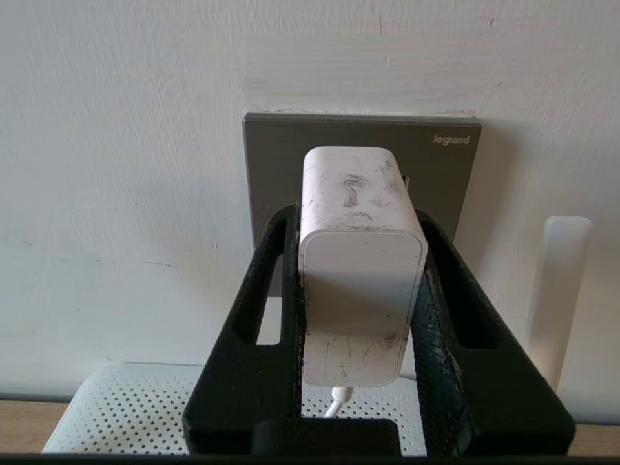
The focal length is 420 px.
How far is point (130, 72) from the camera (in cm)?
15.8
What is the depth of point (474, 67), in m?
0.151
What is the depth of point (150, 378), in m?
0.244
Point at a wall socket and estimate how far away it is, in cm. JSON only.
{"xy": [451, 168], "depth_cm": 16.6}
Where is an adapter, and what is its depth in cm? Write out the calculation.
Pixel: (362, 258)
Opposite edges: (299, 266), (423, 266)
Span in the image = 423 - 299 = 124 px
Real span ~ 2.9 cm
Distance = focal length * real span / span in the image = 420 * 2.9 / 124 = 9.8 cm
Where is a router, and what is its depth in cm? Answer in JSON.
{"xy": [122, 407], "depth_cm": 22.9}
